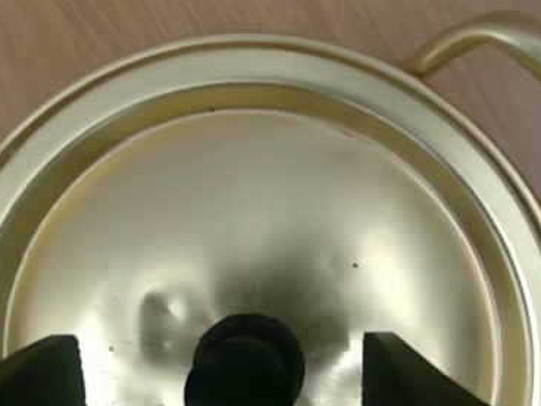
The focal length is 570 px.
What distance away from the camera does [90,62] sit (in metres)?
0.22

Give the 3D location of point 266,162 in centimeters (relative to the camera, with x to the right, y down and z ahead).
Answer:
(-0.1, -1.1, 15.2)

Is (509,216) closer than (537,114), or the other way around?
(509,216)

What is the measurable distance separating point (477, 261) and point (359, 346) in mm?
38

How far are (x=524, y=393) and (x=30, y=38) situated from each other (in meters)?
0.21

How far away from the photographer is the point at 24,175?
0.501 feet

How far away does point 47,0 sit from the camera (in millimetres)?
224

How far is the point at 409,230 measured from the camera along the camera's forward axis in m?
0.15

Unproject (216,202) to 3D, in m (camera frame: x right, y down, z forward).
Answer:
(-0.014, 0.000, 0.153)

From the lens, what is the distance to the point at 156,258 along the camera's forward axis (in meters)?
0.15

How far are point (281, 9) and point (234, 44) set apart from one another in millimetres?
76

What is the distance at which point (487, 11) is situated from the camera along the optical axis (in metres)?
0.21

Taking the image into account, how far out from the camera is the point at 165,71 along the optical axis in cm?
15.1

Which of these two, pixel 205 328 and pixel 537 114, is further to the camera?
pixel 537 114

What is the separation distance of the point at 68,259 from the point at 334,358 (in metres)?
0.08

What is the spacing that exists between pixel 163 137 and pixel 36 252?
4.7 cm

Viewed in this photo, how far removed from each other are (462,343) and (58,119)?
0.12 metres

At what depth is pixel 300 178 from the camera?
0.15 meters

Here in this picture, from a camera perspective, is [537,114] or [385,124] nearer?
[385,124]

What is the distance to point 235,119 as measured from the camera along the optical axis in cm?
15.4

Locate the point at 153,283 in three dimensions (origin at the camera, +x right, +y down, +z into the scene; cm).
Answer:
(-3.1, 2.1, 15.3)
